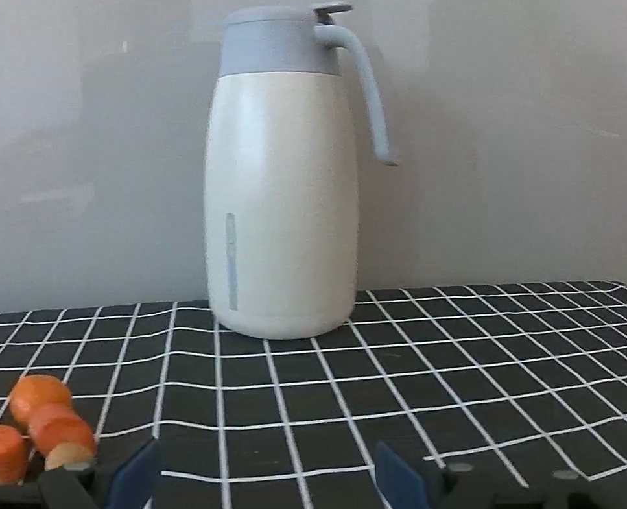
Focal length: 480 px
the grey-blue lid at (278, 45) observed depth: 33 cm.
the point at (188, 123) depth from viewpoint: 44 cm.
larger camera distance the point at (353, 427) or the point at (508, 316): The point at (508, 316).
the point at (146, 430) depth from viewpoint: 25 cm.
camera depth of the point at (54, 430): 21 cm.
